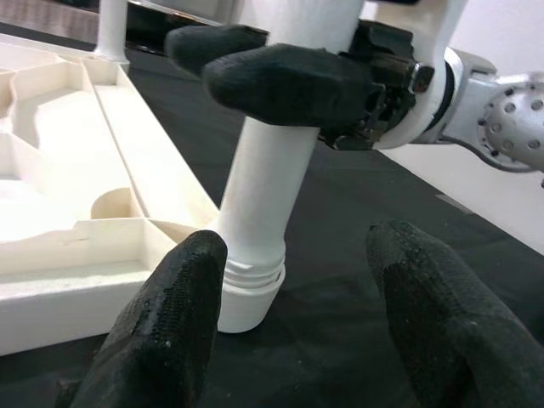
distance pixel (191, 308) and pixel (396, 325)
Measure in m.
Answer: 0.046 metres
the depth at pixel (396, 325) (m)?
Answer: 0.079 metres
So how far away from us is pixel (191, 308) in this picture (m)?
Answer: 0.068 metres
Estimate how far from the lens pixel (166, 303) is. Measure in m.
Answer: 0.066 metres
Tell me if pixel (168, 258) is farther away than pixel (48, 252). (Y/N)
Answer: N
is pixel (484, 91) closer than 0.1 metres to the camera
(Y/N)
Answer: N
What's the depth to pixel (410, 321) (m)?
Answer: 0.073 metres
